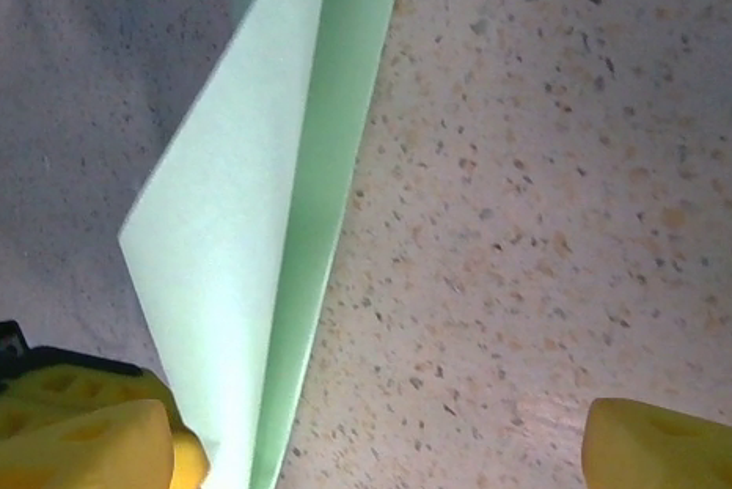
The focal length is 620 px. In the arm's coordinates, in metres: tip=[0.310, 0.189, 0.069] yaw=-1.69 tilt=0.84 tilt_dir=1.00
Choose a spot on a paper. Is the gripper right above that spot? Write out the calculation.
Paper: pixel (230, 235)
Spot straight below the gripper: (568, 334)
Error right in the image ≈ -0.061 m
Error up in the image ≈ 0.021 m
Image right, in the arm's axes = (cos(yaw), sin(yaw)) = (cos(-1.69), sin(-1.69)) = (-0.119, -0.993)
Image up, in the arm's axes = (-sin(yaw), cos(yaw)) = (0.993, -0.119)
Move = error right × image right + error up × image up = -0.061 × (-0.119, -0.993) + 0.021 × (0.993, -0.119) = (0.028, 0.058) m
Goal = tip + move = (0.310, 0.189) + (0.028, 0.058) = (0.338, 0.247) m
Length of the move = √(0.028² + 0.058²) = 0.064 m
Lined up (within 0.02 m)? 0.064 ≥ 0.02, so no
